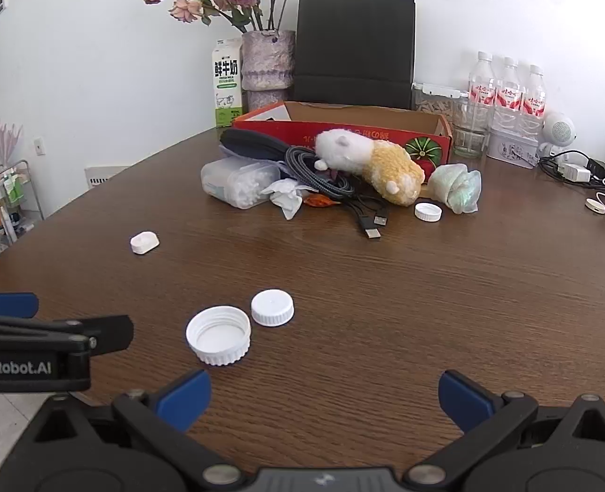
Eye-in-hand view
The table at (465, 302) is at a depth of 25.0 cm.
Straight-line distance, the table at (465, 302) to the spot at pixel (352, 441): 14.9 cm.
The image puts the spot at pixel (227, 53) at a depth of 75.9 cm.
The distance from the camera to the spot at pixel (225, 418) is 17.3 cm.
Relative to the camera, the spot at pixel (375, 255) sits at a depth of 31.0 cm.
The range from the camera to the spot at pixel (171, 407) is 9.2 cm.
